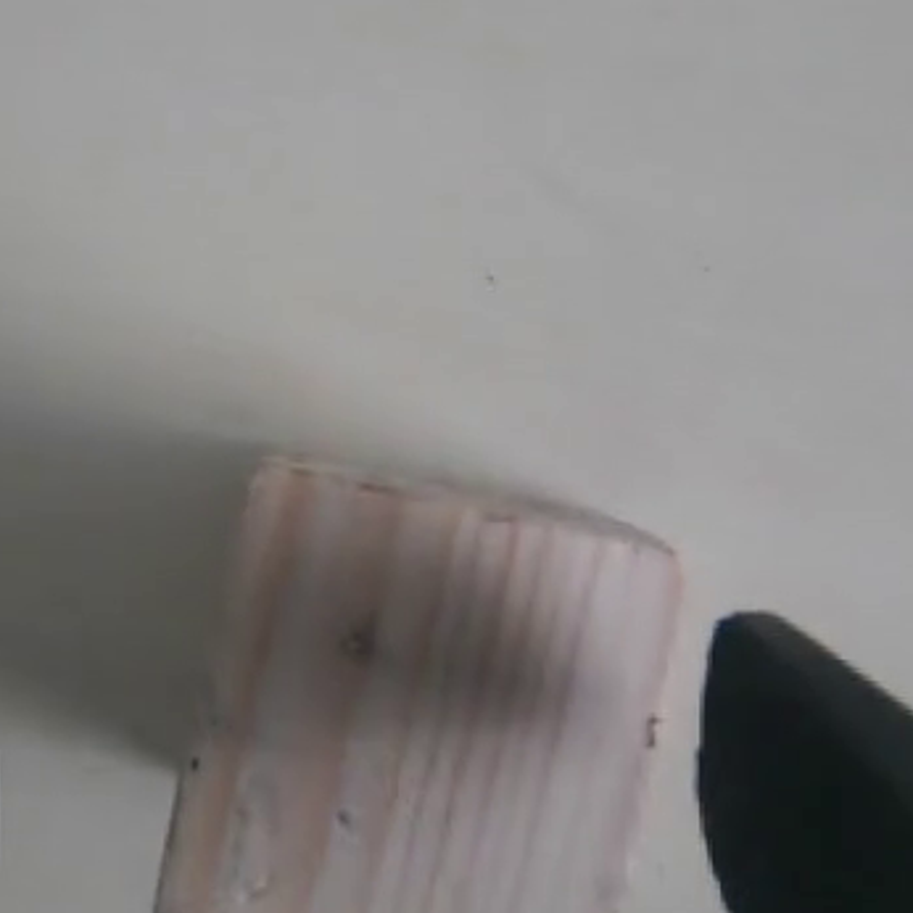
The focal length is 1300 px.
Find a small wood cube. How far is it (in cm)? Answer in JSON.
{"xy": [415, 774], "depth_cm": 13.6}
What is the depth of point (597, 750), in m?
0.135
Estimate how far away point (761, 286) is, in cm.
18.4
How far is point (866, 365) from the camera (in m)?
0.182
